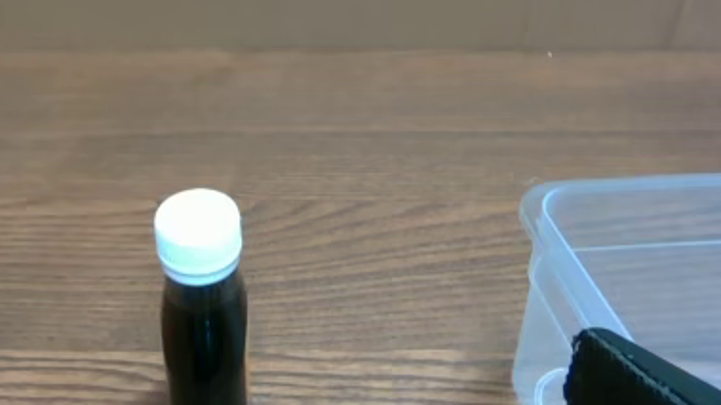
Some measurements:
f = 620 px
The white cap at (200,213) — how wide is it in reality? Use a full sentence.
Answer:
A grasp on the white cap at (200,213) requires a jaw opening of about 2.8 cm.
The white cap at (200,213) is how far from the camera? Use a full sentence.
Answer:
The distance between the lens and the white cap at (200,213) is 21.5 cm.
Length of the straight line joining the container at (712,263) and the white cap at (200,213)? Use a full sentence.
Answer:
The direct distance between the container at (712,263) and the white cap at (200,213) works out to 22.2 cm.
